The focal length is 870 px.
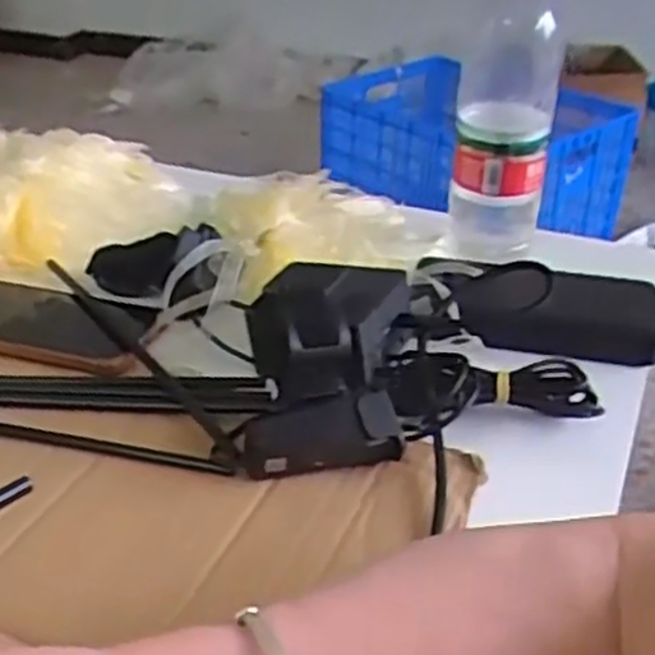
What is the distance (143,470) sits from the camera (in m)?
0.446

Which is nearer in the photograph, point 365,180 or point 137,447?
point 137,447

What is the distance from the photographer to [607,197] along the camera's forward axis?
231.8 centimetres

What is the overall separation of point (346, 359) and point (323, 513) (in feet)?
0.257

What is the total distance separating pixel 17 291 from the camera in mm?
614

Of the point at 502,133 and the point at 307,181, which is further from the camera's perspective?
the point at 307,181

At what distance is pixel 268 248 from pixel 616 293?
0.233 meters

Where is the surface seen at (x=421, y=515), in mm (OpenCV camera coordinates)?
(46, 91, 427)

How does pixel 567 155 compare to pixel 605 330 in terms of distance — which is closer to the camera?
pixel 605 330

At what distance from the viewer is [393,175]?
7.865ft

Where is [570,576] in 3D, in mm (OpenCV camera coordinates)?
(83, 86, 304)

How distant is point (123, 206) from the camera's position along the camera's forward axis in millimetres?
711

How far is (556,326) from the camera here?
536 millimetres

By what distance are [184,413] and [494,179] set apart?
0.272 m

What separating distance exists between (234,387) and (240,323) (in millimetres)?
45

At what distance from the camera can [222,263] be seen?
0.590 m

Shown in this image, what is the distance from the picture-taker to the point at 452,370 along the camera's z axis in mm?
500

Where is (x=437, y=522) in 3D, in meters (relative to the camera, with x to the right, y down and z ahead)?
(0.053, 0.094, 0.424)

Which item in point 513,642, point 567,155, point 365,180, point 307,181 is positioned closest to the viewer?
point 513,642

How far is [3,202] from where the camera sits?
2.030ft

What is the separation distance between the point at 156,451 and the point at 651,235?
2.248m

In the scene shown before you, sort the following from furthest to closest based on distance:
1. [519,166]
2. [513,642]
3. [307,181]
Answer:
1. [307,181]
2. [519,166]
3. [513,642]

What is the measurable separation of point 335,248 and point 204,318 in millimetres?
111
